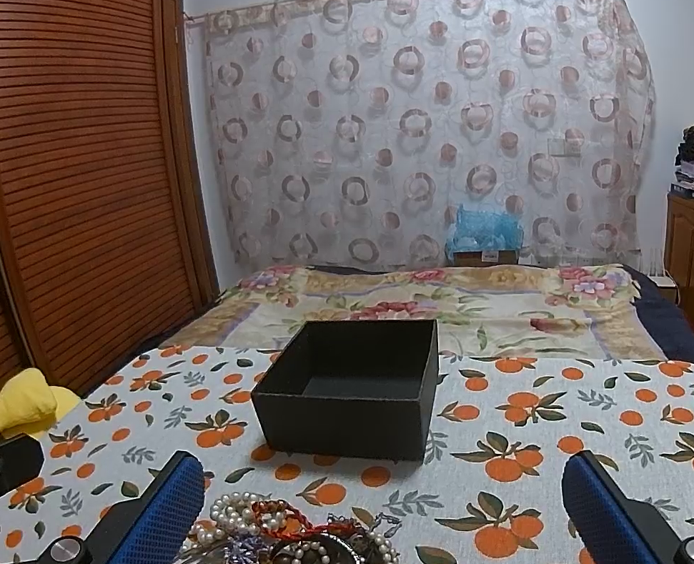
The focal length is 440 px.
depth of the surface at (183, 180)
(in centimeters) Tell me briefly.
144 cm.
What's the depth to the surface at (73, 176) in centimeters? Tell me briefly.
Close to 96 cm.
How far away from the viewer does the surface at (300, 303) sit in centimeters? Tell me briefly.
145 cm or so.
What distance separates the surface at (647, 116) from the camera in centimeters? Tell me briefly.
Roughly 168 cm.
